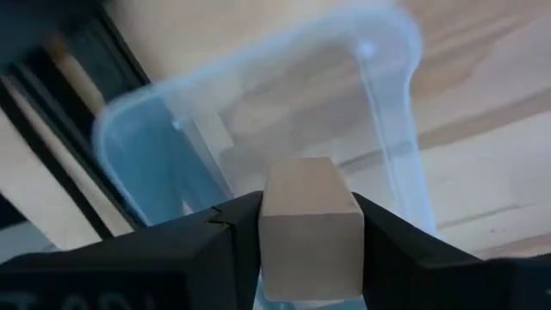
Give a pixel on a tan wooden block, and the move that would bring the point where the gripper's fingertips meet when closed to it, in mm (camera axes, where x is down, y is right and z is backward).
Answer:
(307,226), offset (0, -2, 32)

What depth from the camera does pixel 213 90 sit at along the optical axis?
7.57 inches

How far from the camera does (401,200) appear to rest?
22.6 centimetres

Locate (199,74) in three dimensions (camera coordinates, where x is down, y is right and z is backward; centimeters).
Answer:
(-5.6, -5.3, -18.8)

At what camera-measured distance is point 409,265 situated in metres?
0.06

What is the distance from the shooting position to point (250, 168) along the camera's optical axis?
21.9 cm

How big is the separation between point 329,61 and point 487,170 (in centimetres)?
14.8

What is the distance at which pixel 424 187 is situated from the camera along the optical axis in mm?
219

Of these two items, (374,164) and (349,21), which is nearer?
(349,21)

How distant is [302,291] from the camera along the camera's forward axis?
0.275 ft

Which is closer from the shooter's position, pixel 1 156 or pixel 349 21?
pixel 349 21

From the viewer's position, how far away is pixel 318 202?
0.275ft

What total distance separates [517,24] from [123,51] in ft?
0.79

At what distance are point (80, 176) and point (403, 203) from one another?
262 millimetres

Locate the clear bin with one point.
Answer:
(258, 112)

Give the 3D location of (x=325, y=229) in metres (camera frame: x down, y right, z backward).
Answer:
(0.020, 0.013, -0.078)

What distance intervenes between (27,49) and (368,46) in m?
0.21

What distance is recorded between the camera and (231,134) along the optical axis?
0.676 ft

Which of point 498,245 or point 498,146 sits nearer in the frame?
point 498,146
